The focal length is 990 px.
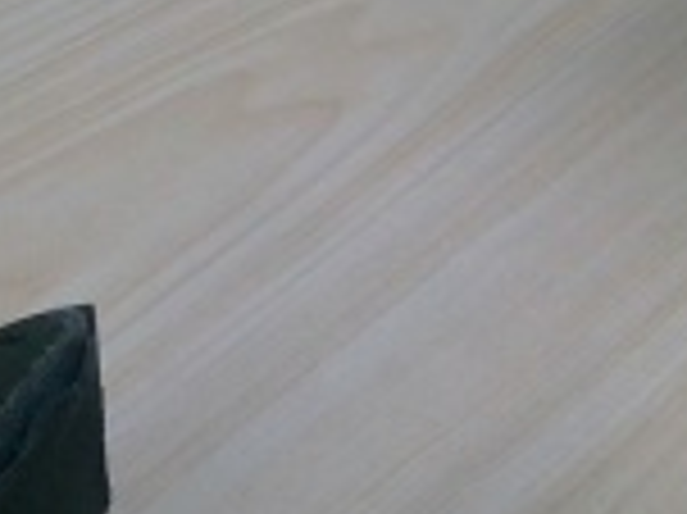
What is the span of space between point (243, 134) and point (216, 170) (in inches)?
0.49

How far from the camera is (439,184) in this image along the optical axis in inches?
8.63

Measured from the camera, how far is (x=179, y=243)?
0.668 ft

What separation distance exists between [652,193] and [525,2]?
6.9cm

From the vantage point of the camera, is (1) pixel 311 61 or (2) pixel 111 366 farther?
(1) pixel 311 61

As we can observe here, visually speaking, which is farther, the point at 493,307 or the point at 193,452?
the point at 493,307

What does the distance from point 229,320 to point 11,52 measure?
0.09m

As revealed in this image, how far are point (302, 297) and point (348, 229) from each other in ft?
0.07

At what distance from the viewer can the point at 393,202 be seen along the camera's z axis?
0.705 feet

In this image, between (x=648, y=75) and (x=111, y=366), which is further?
(x=648, y=75)

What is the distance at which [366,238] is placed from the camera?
20.8 centimetres

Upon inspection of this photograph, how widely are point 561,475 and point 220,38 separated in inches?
5.27

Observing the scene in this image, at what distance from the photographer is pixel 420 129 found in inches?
9.04

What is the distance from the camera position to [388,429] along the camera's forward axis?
180 millimetres

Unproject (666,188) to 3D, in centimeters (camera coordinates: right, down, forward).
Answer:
(7.3, -1.5, 22.4)

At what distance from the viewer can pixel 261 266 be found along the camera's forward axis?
201mm

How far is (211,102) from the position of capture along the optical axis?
0.23 m

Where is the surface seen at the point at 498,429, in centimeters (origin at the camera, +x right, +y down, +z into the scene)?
(2.9, 3.2, 18.1)

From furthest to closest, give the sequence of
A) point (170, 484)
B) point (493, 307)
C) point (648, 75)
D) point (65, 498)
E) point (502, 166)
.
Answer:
point (648, 75) > point (502, 166) > point (493, 307) > point (170, 484) > point (65, 498)

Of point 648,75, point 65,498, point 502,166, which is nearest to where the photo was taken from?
point 65,498

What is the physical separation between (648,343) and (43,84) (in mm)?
146

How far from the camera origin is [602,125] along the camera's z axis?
235 mm

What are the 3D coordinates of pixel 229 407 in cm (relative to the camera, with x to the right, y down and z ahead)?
(-2.1, 2.8, 18.1)
